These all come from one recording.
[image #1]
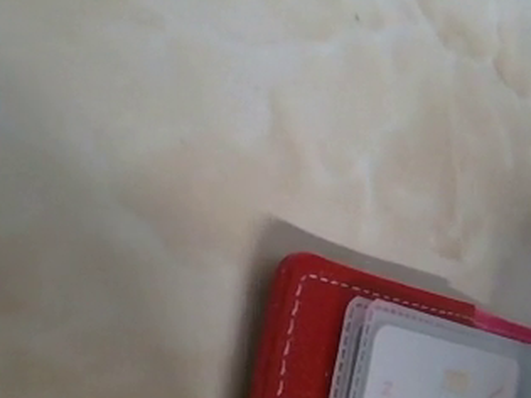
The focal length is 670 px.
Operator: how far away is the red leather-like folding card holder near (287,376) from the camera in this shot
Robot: 3.7 inches
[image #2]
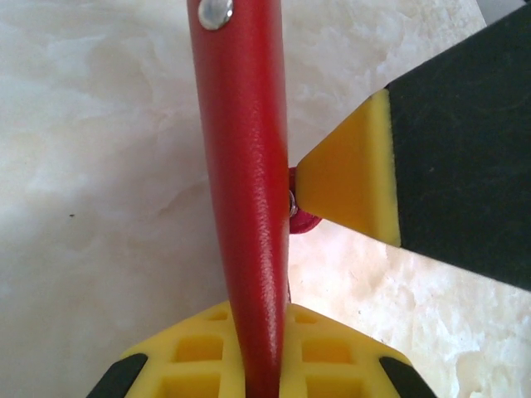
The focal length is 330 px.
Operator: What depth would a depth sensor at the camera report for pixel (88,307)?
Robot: 3.8 inches
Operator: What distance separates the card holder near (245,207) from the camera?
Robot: 2.2 inches
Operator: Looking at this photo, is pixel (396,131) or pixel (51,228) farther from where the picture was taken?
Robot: pixel (51,228)
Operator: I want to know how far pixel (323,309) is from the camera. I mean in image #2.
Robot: 5.8 inches
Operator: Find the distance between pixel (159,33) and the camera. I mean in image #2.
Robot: 5.2 inches
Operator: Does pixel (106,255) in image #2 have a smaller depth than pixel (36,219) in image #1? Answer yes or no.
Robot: no
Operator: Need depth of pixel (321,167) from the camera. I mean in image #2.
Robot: 3.5 inches
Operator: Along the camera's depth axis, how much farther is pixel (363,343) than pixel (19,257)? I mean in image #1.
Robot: 1.1 inches
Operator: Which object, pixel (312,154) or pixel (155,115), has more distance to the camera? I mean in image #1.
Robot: pixel (312,154)
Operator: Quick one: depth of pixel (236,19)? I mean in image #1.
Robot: 3.8 inches
